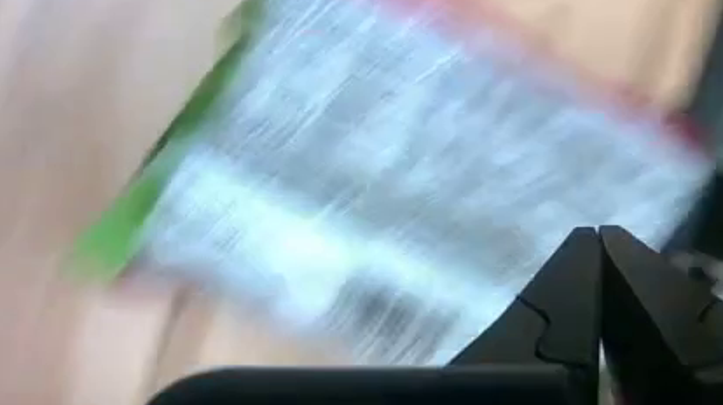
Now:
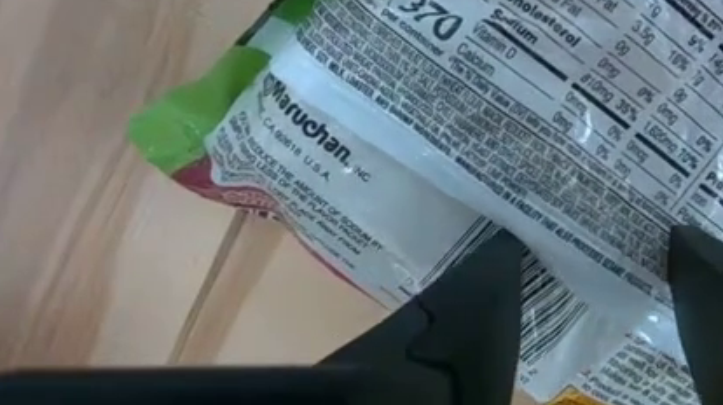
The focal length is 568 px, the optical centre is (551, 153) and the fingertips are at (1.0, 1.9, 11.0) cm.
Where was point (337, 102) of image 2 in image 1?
[238, 182]
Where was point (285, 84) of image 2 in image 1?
[194, 178]
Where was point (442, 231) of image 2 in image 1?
[341, 262]
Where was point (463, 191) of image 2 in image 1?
[349, 229]
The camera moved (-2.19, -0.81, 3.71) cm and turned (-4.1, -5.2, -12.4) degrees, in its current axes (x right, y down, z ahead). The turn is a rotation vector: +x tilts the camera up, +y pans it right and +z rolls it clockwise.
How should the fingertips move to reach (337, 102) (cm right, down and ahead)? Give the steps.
Match in image 1: (238, 182)
Lens distortion: small, but the parallax is too slight for a reliable depth
Depth: about 10.1 cm
Right of the camera = (x - centre x) * depth / focal length = (337 - 551) * 10.1 / 568 = -3.8 cm
Down from the camera = (y - centre y) * depth / focal length = (102 - 153) * 10.1 / 568 = -0.9 cm
Offset = (right, down, depth) - fingertips = (-3.8, -0.9, 10.1) - (1.0, 1.9, 11.0) = (-4.8, -2.8, -0.9) cm
Is that point where the fingertips would close? no
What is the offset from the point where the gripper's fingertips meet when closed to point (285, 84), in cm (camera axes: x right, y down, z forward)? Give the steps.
Match in image 1: (194, 178)
Lens distortion: small, but the parallax is too slight for a reliable depth
Depth: about 10.3 cm
Right of the camera = (x - centre x) * depth / focal length = (285 - 551) * 10.3 / 568 = -4.8 cm
Down from the camera = (y - centre y) * depth / focal length = (84 - 153) * 10.3 / 568 = -1.3 cm
Offset = (right, down, depth) - fingertips = (-4.8, -1.3, 10.3) - (1.0, 1.9, 11.0) = (-5.8, -3.2, -0.7) cm
Is that point where the fingertips would close? no
